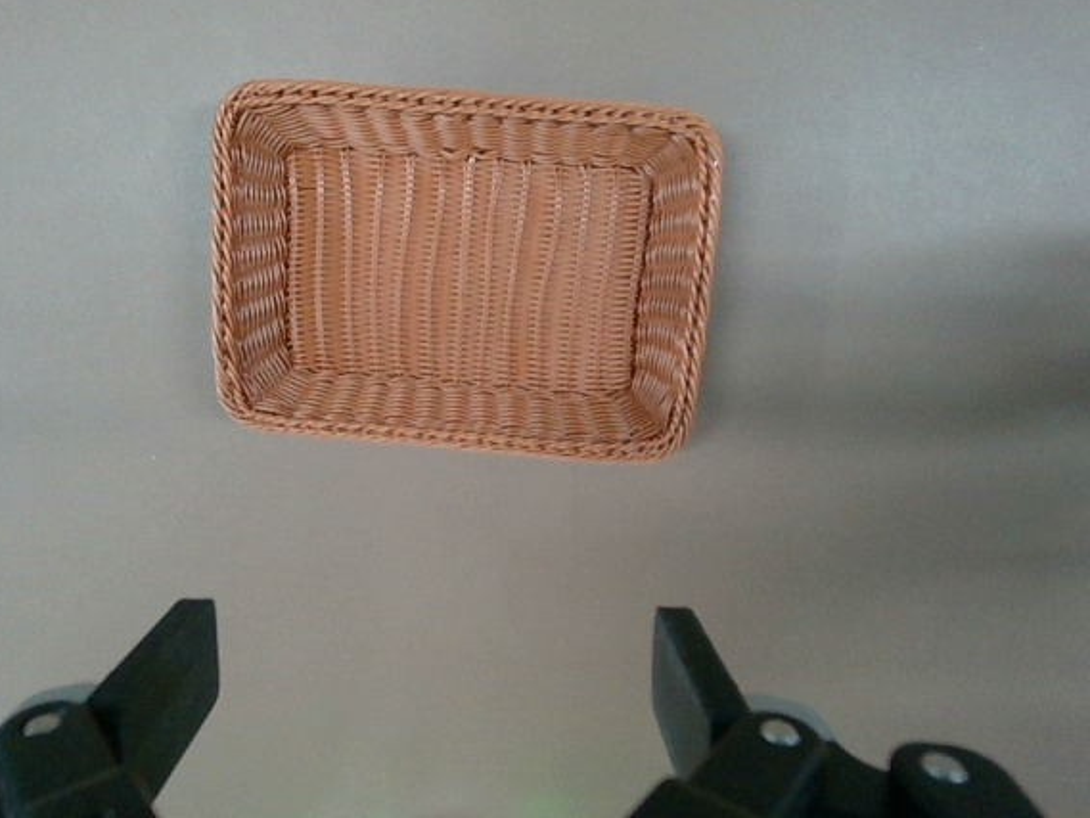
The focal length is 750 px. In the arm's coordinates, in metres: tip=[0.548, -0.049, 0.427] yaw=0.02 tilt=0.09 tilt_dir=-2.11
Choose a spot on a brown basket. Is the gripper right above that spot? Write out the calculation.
Brown basket: at (453, 267)
Where the gripper would land: (495, 356)
Offset right in the image ≈ -0.031 m
Offset up in the image ≈ 0.070 m
Image right, in the arm's axes = (cos(yaw), sin(yaw)) = (cos(0.02), sin(0.02)) = (1.000, 0.020)
Image up, in the arm's axes = (-sin(yaw), cos(yaw)) = (-0.020, 1.000)
Move = offset right × image right + offset up × image up = -0.031 × (1.000, 0.020) + 0.070 × (-0.020, 1.000) = (-0.032, 0.069) m
Goal = tip + move = (0.548, -0.049) + (-0.032, 0.069) = (0.516, 0.020) m
Distance to move = √((-0.032)² + 0.069²) = 0.076 m
Lined up (within 0.02 m)? 0.076 ≥ 0.02, so no
